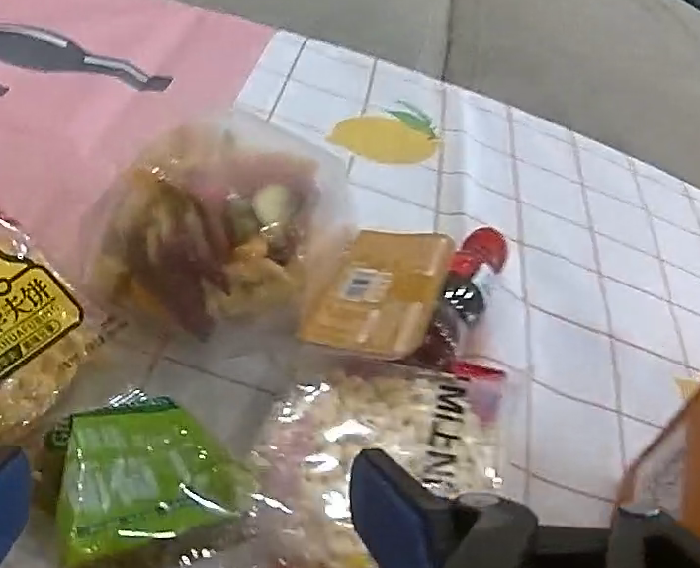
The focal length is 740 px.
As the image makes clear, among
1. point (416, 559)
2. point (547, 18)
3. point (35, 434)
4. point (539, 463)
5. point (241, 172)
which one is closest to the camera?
point (416, 559)

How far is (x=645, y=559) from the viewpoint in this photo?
8.1cm

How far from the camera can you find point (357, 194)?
36.6cm

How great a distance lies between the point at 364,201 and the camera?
0.364m

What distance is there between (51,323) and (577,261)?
0.273m

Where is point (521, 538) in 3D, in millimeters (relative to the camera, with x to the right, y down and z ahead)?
(23, 31, 88)

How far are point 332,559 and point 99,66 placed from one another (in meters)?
0.307

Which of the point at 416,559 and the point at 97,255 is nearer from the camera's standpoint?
the point at 416,559

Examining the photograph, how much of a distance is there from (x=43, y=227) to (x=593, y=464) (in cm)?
24.4

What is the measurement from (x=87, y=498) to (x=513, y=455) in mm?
164

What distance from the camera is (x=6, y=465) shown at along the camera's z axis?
114 millimetres

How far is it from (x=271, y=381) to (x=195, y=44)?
255 millimetres

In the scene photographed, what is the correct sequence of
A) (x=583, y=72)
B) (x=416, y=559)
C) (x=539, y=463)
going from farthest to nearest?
(x=583, y=72)
(x=539, y=463)
(x=416, y=559)

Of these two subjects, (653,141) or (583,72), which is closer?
(653,141)

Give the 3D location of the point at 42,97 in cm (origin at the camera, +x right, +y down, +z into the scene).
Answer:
(-15.5, -9.7, 34.9)

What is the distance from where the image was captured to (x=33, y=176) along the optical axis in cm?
30.4

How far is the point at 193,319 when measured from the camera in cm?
24.8

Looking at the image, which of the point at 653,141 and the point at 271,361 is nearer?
the point at 271,361

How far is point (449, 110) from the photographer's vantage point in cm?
46.1

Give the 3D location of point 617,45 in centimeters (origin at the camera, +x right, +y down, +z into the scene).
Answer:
(26.6, -22.4, 65.8)

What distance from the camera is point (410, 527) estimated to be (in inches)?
4.40

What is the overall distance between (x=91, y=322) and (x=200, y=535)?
3.48 inches

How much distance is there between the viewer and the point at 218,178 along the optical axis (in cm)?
24.2
